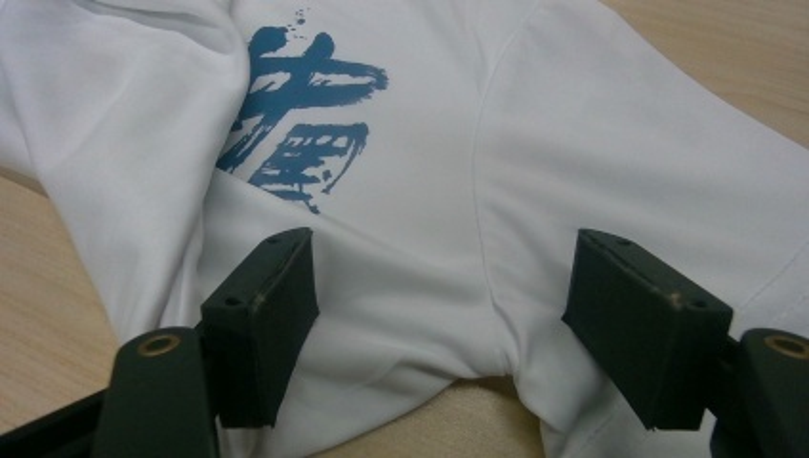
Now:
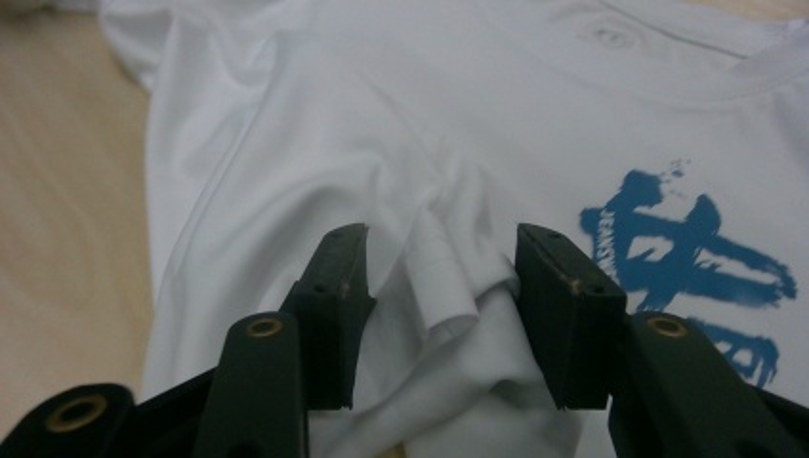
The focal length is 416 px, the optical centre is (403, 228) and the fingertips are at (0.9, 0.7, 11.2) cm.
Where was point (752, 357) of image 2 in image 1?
[347, 140]
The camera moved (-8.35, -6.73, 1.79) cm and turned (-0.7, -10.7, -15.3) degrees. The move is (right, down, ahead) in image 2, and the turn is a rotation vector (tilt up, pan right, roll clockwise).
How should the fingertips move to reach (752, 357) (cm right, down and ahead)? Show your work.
Match in image 1: (347, 140)
Lens distortion: small
Without the rotation = (347, 140) rotated by (0.7, 10.7, 15.3) degrees = (450, 134)
Shift in x = 450 − 752 = -302 px
Pixels from centre = 450 − 403 = 47 px
Depth = (focal length × move right − pixels from centre × move ahead) ÷ shift = (416 × (-8.35) − 47 × 1.79) ÷ (-302) = (-3473.6 − 84.13) ÷ (-302) = -3557.73 ÷ (-302) = 11.8 cm
Right of the camera = (x − centre x) × depth ÷ focal length = (752 − 403) × 11.8 ÷ 416 = 9.9 cm
Down from the camera = (y − centre y) × depth ÷ focal length = (357 − 228) × 11.8 ÷ 416 = 3.7 cm
From the fingertips = (right, down, depth) − fingertips = (9.9, 3.7, 11.8) − (0.9, 0.7, 11.2) = (9.0, 3.0, 0.6) cm
If I closed now, would that point be between the fingertips? no
